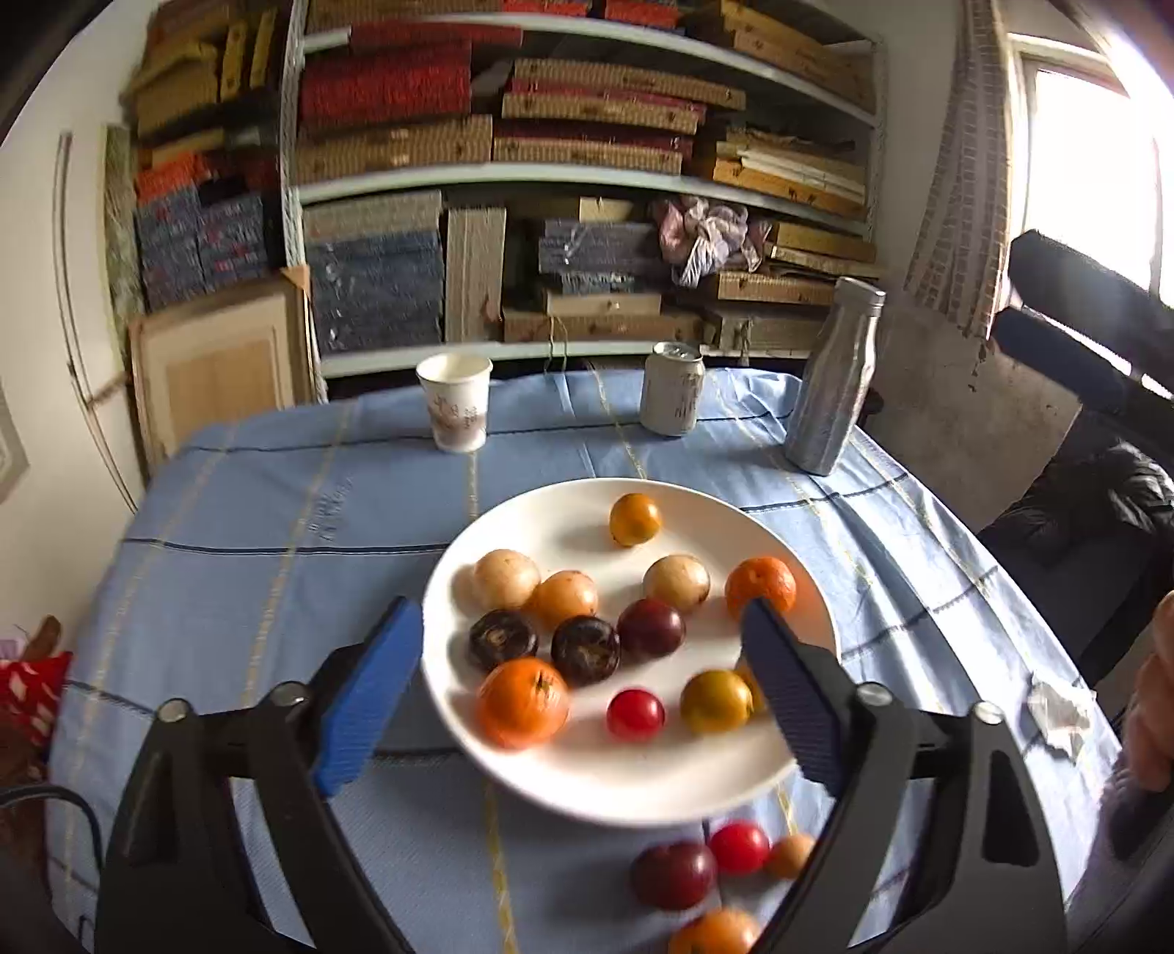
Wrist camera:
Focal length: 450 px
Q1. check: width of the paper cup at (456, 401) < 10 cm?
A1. yes

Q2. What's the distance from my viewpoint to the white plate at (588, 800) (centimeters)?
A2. 17.0

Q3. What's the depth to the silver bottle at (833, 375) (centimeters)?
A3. 39.7

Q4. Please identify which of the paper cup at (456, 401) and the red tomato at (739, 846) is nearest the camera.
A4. red tomato

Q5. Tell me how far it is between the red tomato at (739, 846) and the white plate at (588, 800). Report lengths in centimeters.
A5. 7.8

